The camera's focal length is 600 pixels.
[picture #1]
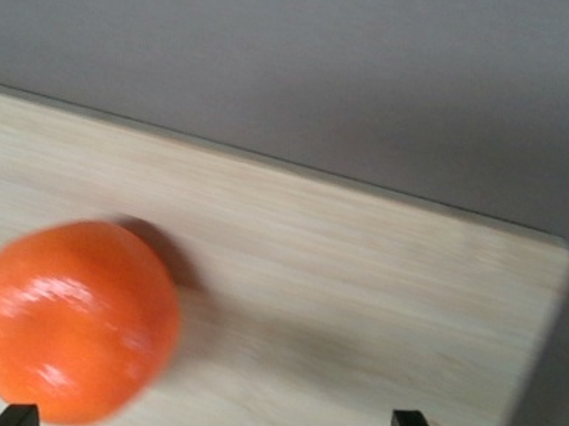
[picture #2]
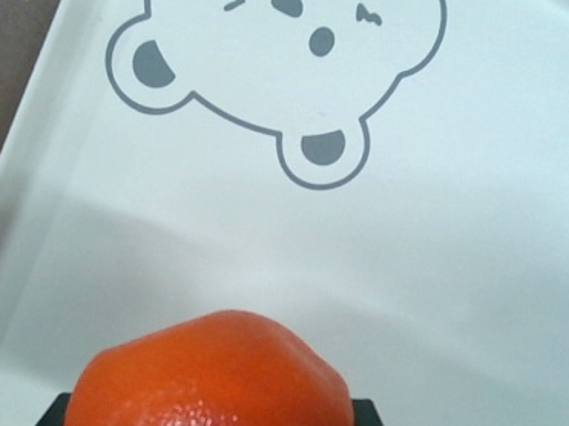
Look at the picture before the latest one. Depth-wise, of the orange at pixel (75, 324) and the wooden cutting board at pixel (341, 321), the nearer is the orange.
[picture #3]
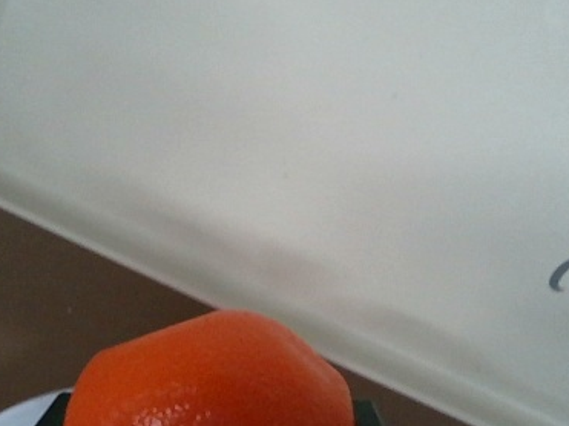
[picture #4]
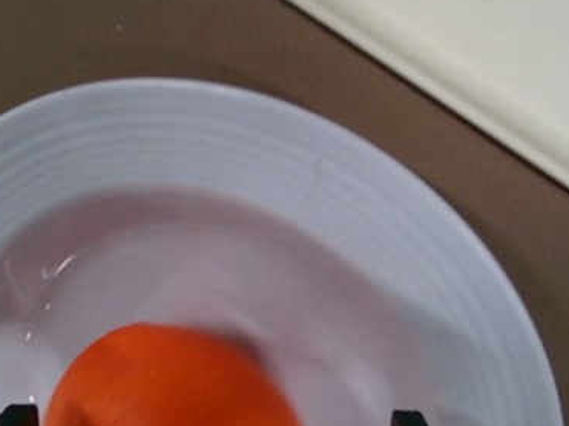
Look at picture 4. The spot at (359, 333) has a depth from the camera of 17.9 cm.
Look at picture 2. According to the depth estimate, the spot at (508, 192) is 23.8 cm from the camera.
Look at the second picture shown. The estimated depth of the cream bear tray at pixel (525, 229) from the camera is 24.2 cm.
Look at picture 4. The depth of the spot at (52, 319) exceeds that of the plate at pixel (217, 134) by 3.7 cm.
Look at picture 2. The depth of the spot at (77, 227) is 22.4 cm.
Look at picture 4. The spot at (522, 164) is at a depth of 16.8 cm.
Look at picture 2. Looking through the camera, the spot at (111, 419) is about 12.3 cm away.
